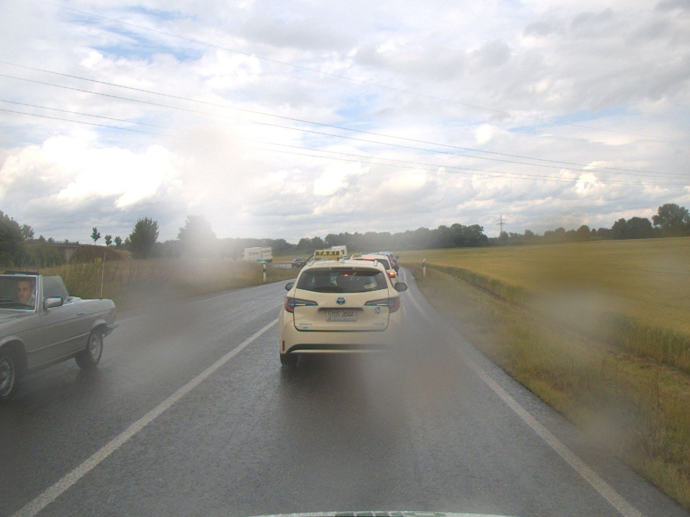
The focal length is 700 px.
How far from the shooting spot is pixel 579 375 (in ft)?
28.8

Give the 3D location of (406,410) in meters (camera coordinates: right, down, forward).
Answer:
(0.78, 1.85, 8.85)

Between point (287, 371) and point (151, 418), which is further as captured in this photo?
point (287, 371)

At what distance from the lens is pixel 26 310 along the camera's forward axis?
27.6 ft

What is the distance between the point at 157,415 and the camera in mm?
6779

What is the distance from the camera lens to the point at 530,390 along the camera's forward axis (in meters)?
8.03

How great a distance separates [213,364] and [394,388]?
118 inches

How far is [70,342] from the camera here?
332 inches

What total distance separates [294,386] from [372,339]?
1113 mm

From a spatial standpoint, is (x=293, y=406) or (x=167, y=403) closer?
(x=167, y=403)

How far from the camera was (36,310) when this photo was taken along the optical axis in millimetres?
8309

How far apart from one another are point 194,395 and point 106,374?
6.63 feet

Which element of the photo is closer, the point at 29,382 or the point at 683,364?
the point at 29,382

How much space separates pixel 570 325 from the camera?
20.2 meters

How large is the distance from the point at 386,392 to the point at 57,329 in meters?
3.87

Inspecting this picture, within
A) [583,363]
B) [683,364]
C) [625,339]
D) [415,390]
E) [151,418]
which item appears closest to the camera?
[151,418]

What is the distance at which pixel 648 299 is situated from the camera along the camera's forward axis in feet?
75.2

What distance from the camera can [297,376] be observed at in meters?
8.98

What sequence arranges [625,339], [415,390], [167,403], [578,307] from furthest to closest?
[578,307], [625,339], [415,390], [167,403]

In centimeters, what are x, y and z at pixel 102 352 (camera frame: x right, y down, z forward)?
(-342, 126, 989)

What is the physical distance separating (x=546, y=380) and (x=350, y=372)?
96.6 inches

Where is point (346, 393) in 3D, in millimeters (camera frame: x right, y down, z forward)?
(14, 1487, 8077)

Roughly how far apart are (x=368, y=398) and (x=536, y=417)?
6.05ft
